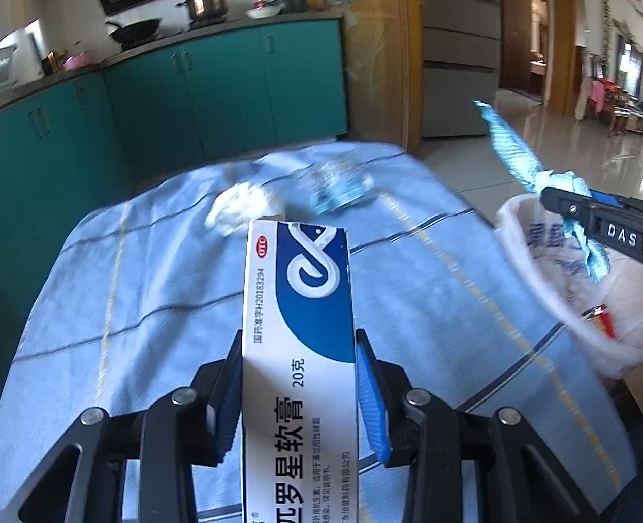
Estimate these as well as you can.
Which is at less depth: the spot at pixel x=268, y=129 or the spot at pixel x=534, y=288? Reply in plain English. The spot at pixel x=534, y=288, it seems.
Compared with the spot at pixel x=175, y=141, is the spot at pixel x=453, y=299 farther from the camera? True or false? False.
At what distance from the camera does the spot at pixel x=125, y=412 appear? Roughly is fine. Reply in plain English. Somewhere near 7 in.
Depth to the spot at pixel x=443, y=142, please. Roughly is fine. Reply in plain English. It's 70 in away.
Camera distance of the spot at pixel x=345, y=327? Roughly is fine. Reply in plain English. Depth: 4 in.
